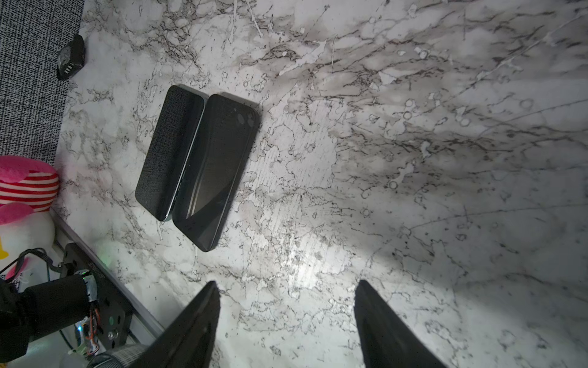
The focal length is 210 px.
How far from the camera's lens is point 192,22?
10.02 inches

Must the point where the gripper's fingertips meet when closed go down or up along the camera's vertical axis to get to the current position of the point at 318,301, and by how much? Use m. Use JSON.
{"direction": "down", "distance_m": 0.045}

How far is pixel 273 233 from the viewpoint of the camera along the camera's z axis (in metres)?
0.189

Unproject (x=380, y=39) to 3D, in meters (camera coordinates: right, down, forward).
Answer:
(0.073, -0.098, 0.157)

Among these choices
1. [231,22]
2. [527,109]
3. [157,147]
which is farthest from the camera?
[157,147]

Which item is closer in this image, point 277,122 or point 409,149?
point 409,149

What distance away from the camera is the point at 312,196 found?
0.174 metres

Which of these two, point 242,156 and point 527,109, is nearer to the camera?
point 527,109

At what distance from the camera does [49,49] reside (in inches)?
16.60

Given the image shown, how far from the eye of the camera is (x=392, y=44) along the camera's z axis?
153 mm

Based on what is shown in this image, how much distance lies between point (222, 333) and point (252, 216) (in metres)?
0.117

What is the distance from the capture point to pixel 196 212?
223mm

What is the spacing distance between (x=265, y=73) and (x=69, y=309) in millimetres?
386

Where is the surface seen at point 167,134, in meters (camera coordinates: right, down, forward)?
(-0.143, -0.047, 0.249)

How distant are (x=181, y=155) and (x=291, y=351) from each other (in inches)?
8.44

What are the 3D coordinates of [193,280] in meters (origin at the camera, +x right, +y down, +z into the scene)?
(-0.103, 0.109, 0.230)

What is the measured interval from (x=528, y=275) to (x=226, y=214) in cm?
22.0

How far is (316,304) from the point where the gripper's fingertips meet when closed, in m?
0.091

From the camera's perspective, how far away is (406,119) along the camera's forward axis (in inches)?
5.76

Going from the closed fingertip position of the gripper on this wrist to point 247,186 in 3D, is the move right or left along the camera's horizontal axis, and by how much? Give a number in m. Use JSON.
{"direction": "left", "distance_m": 0.037}

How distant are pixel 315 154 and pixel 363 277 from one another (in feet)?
0.317

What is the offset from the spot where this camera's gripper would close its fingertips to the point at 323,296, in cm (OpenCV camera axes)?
(3.2, 4.0, 7.1)

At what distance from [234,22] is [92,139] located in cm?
31.9

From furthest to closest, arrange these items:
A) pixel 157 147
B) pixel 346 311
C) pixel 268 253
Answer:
1. pixel 157 147
2. pixel 268 253
3. pixel 346 311

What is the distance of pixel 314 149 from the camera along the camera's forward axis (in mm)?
176

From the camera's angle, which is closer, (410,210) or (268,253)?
(410,210)

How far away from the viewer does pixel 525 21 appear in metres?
0.122
